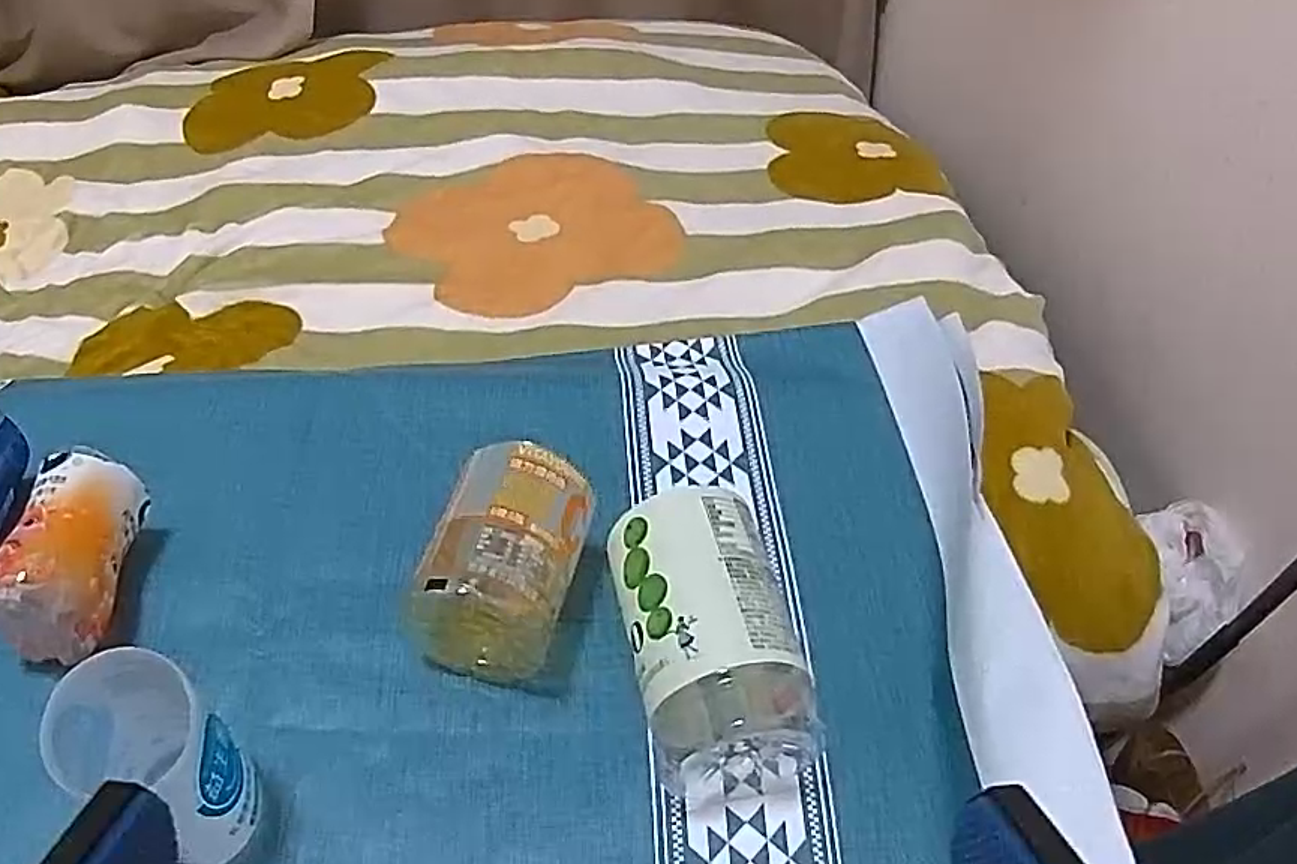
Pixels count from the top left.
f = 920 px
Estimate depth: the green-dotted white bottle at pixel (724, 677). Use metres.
0.304 m
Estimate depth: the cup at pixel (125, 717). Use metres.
0.300 m
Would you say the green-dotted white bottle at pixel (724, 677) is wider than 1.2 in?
yes
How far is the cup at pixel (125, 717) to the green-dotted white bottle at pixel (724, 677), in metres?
0.211 m
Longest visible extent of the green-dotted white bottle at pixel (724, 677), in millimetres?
103 mm
